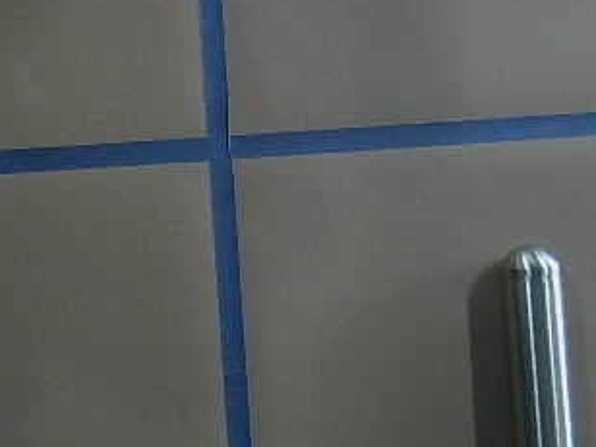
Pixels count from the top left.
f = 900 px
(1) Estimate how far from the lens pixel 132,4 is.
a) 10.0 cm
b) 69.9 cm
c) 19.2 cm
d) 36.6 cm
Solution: d) 36.6 cm
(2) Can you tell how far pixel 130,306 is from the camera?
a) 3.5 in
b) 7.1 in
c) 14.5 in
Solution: c) 14.5 in
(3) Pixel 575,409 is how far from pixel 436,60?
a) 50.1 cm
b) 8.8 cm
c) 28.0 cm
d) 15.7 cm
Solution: d) 15.7 cm
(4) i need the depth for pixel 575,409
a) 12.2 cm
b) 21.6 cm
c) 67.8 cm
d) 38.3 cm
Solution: d) 38.3 cm
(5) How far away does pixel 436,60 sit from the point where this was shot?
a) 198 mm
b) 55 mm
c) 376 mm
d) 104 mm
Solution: c) 376 mm
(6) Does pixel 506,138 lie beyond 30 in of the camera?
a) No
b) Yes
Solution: a) No
